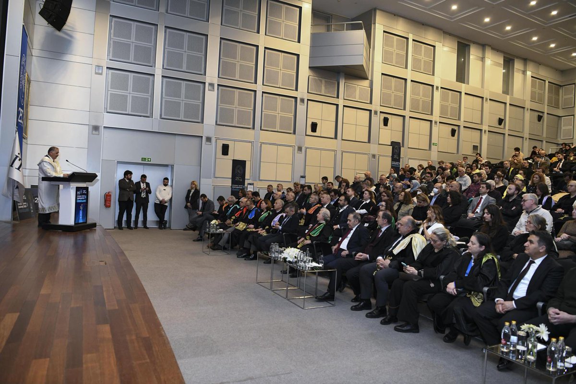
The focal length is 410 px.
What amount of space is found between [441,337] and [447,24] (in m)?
15.5

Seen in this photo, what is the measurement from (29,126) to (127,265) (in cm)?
744

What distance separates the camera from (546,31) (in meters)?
16.6

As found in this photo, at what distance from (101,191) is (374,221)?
26.9 feet

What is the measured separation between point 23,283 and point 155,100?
8.83 m

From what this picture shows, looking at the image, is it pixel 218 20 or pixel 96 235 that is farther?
pixel 218 20

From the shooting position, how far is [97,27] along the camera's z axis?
11.6m

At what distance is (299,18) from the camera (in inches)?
560

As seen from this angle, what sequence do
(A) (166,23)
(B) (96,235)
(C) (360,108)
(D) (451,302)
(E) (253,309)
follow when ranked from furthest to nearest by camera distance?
(C) (360,108), (A) (166,23), (B) (96,235), (E) (253,309), (D) (451,302)

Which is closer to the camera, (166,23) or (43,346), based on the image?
(43,346)

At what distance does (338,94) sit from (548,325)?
1266 cm

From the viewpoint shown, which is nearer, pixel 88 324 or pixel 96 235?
pixel 88 324

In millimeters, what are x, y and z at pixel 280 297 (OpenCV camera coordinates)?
(-102, 1363, 5336)

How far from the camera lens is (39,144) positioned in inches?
434

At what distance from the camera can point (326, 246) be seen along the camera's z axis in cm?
685

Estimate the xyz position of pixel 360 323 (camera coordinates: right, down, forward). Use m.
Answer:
(0.77, 1.40, 4.40)

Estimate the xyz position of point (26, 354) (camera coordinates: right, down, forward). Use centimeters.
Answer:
(-178, 110, 280)

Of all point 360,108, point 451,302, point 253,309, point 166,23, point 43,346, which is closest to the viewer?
point 43,346

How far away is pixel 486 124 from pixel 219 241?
14426 mm

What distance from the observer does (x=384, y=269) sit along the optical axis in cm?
479

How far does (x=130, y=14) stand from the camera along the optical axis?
12.0m

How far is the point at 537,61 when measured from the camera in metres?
19.8

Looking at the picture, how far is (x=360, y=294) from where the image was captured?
16.7ft
